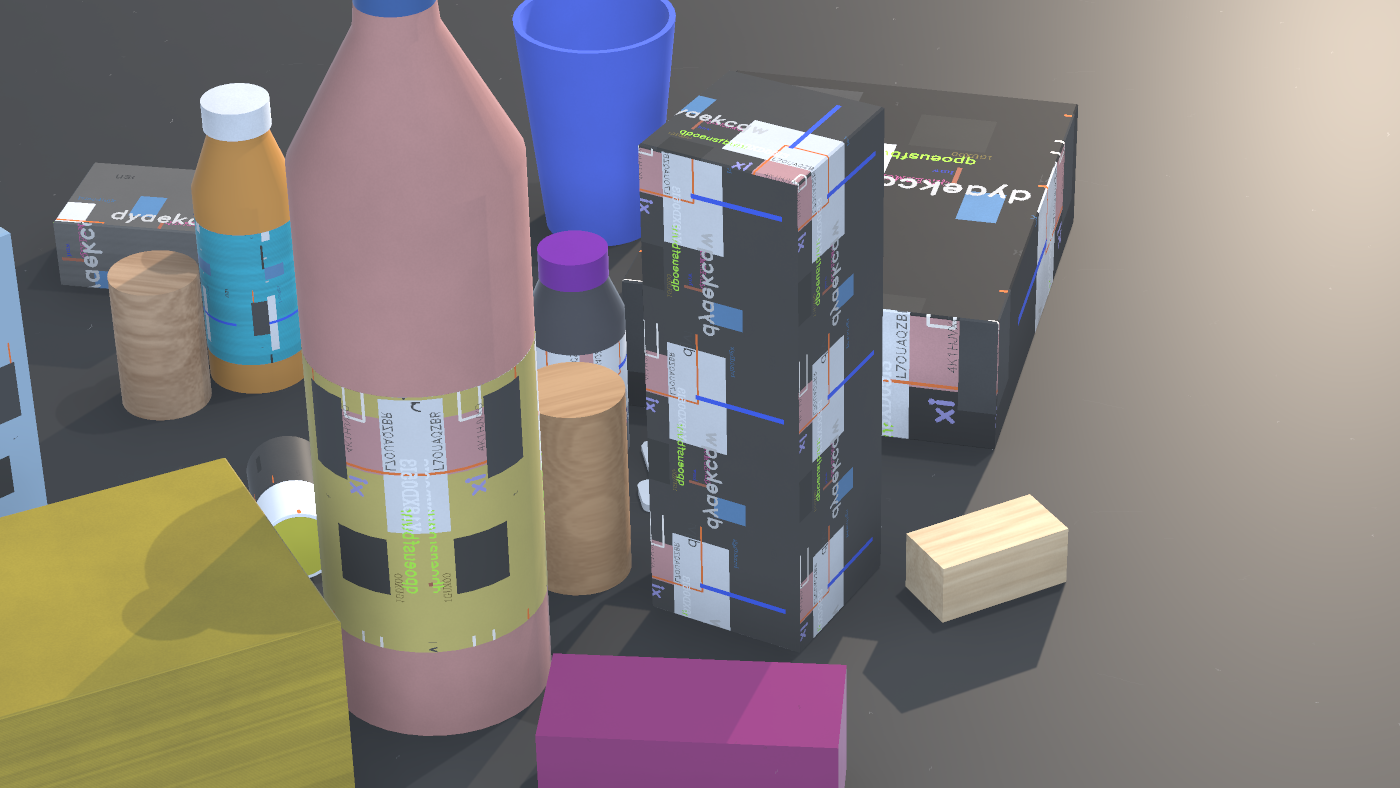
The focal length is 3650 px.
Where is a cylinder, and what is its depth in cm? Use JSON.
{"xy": [584, 477], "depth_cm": 146.8}
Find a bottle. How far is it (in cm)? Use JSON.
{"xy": [245, 245], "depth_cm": 159.6}
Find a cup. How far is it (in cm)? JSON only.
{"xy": [594, 105], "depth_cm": 169.5}
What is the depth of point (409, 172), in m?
1.295
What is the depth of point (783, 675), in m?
1.365
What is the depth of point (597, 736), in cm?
133.6
